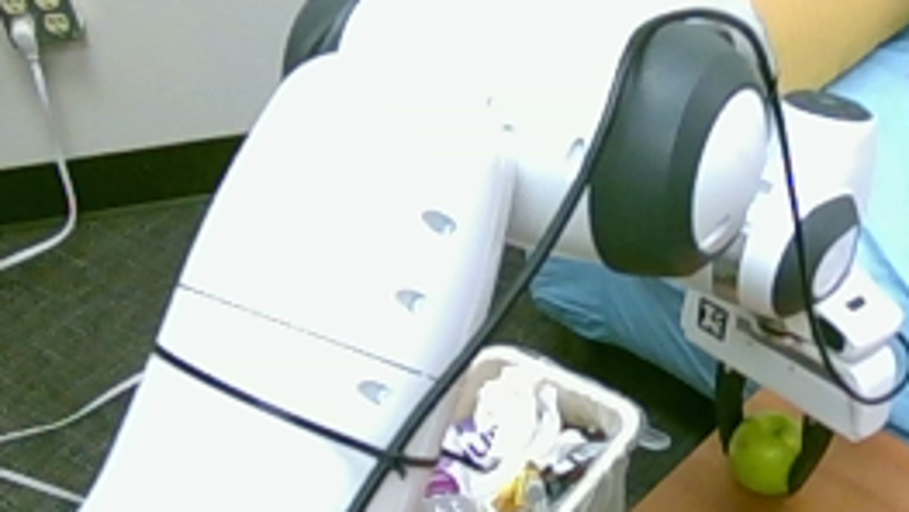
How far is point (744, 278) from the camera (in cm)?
94.6
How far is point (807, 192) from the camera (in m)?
0.94
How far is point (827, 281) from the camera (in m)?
0.96
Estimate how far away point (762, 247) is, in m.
0.93
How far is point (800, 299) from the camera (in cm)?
94.9
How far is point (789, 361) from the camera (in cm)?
111.0
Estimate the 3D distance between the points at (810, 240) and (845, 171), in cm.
7.6
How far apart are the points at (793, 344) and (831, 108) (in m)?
0.20
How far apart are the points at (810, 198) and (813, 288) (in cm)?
6.1
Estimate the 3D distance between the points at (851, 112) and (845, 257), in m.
0.10
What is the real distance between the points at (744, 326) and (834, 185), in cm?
19.6
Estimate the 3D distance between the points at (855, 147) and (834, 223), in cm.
7.0
